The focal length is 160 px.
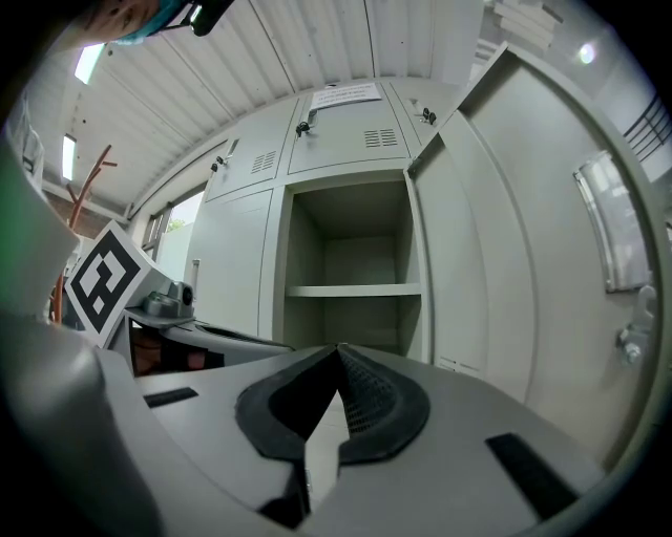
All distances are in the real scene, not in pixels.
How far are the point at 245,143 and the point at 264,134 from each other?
7.6cm

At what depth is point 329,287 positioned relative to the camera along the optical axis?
11.53 inches

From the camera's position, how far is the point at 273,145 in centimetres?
35.2

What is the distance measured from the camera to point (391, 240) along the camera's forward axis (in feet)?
2.097

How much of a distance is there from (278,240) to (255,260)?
6.0 centimetres

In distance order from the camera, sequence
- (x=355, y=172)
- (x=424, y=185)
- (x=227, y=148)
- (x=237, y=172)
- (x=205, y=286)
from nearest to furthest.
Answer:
(x=424, y=185) < (x=355, y=172) < (x=205, y=286) < (x=237, y=172) < (x=227, y=148)

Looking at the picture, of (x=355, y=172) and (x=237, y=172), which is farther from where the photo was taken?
(x=237, y=172)

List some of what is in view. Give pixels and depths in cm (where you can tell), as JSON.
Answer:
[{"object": "door", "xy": [525, 242]}, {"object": "shelf", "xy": [352, 292], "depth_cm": 28.3}]

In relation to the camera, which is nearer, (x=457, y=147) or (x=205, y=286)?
(x=457, y=147)

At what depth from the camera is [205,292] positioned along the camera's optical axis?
0.302 metres

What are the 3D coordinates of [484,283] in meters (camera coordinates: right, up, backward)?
(0.148, -0.017, -0.127)

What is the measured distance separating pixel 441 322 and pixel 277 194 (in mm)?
375

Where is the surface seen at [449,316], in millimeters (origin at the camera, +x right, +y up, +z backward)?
(150, -65, -182)

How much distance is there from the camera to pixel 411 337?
0.355 metres

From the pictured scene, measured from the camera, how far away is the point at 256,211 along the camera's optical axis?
30.9 cm

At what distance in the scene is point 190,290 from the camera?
0.411 ft

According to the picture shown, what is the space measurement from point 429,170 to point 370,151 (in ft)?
0.446

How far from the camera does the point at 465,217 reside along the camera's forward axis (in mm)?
152
